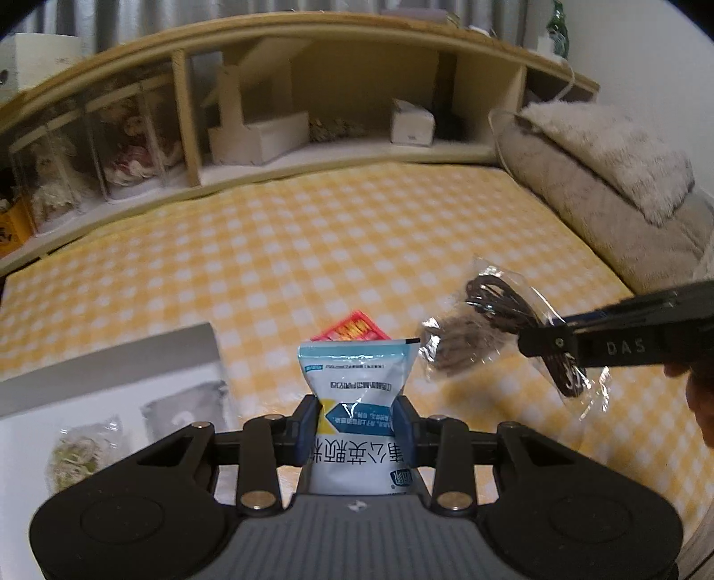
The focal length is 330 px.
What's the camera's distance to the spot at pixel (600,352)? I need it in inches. 5.2 inches
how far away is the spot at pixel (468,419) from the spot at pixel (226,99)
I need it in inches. 24.4 inches
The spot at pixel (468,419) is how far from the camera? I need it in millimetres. 279 millimetres
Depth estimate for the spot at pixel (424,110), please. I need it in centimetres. 61.5 centimetres
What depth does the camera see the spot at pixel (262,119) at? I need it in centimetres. 52.7 centimetres
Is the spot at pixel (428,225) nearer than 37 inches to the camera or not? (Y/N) Y
